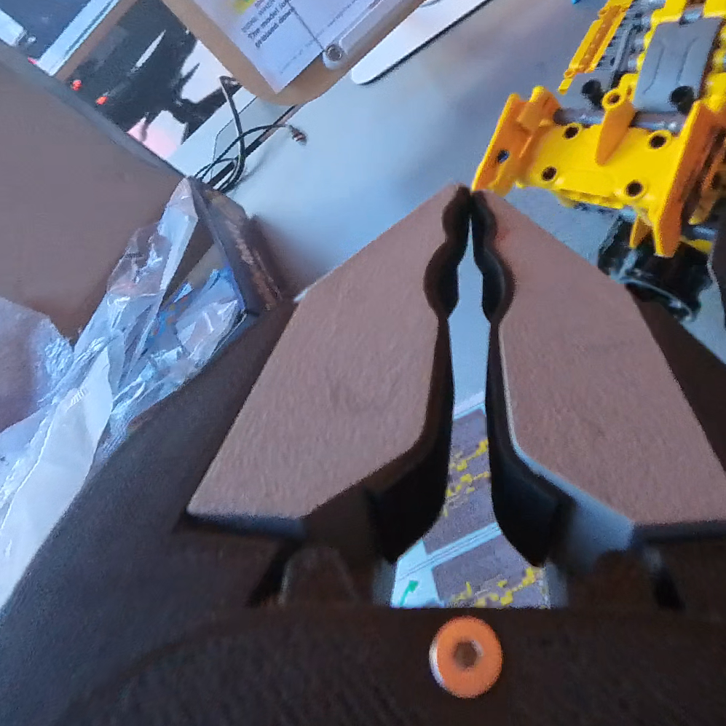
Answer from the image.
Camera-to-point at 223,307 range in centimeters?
41.8 centimeters.

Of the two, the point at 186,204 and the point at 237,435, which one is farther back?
The point at 186,204.

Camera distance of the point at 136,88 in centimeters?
229.4 centimeters.

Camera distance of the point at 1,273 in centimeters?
56.2 centimeters.

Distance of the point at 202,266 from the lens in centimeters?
53.6 centimeters.

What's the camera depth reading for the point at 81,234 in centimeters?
54.6 centimeters.

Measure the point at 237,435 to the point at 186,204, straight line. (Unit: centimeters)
43.3 centimeters.

